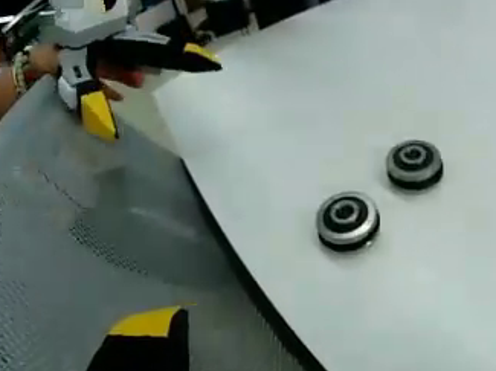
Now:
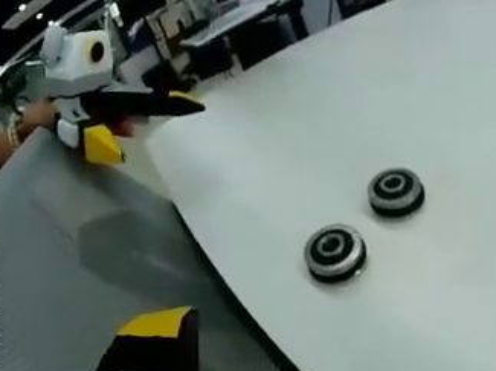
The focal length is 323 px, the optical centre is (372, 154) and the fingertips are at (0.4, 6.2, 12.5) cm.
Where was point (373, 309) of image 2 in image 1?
[383, 285]
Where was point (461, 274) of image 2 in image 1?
[476, 255]
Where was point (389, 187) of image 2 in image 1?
[409, 158]
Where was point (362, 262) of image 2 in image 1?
[375, 233]
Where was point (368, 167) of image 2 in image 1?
[385, 137]
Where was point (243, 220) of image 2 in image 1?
[253, 181]
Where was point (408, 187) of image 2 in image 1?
[427, 160]
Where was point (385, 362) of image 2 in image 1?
[392, 340]
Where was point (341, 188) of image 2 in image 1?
[355, 157]
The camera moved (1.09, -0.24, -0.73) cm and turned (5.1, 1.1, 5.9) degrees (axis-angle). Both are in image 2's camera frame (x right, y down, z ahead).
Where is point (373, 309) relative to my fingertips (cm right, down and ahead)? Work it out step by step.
In image 1: (383, 285)
Lens distortion: significant, but it mostly cancels in the depth
Corrected for the turn = (383, 285) rotated by (-5.1, -1.1, -5.9) degrees = (393, 318)
Shift in x = 393 − 373 = 20 px
Pixels from centre = 393 − 372 = 21 px
Depth = (focal length × move right − pixels from centre × move ahead) ÷ shift = (323 × 1.09 − 21 × (-0.73)) ÷ 20 = (352.07 − (-15.33)) ÷ 20 = 367.4 ÷ 20 = 18.4 cm
Right of the camera ≈ 0.1 cm
Down from the camera ≈ 9.6 cm
From the fingertips = (right, down, depth) − fingertips = (0.1, 9.6, 18.4) − (0.4, 6.2, 12.5) = (-0.3, 3.4, 5.9) cm
Between the fingers? no
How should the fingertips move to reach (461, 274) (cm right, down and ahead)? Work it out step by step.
In image 1: (476, 255)
Lens distortion: significant, but it mostly cancels in the depth
Corrected for the turn = (476, 255) rotated by (-5.1, -1.1, -5.9) degrees = (484, 275)
Shift in x = 484 − 461 = 23 px
Pixels from centre = 484 − 372 = 112 px
Depth = (focal length × move right − pixels from centre × move ahead) ÷ shift = (323 × 1.09 − 112 × (-0.73)) ÷ 23 = (352.07 − (-81.76)) ÷ 23 = 433.83 ÷ 23 = 18.9 cm
Right of the camera ≈ 5.7 cm
Down from the camera ≈ 7.6 cm
From the fingertips = (right, down, depth) − fingertips = (5.7, 7.6, 18.9) − (0.4, 6.2, 12.5) = (5.3, 1.4, 6.4) cm
Between the fingers? no
